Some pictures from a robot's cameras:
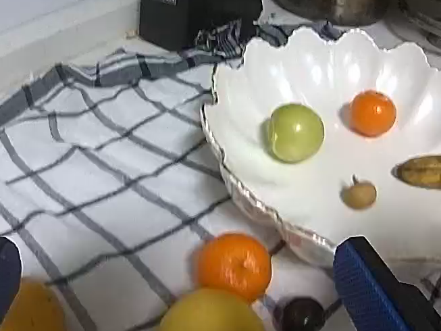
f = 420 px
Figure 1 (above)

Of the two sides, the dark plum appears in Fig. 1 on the right.
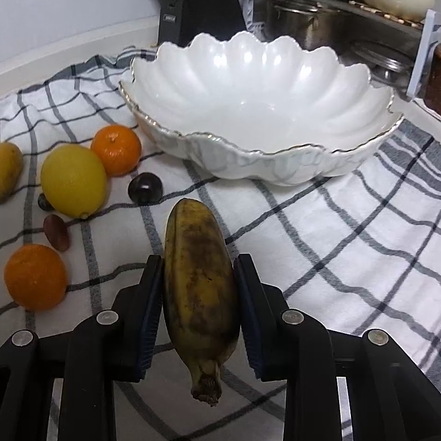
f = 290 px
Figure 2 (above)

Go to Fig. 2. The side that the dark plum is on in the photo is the left.
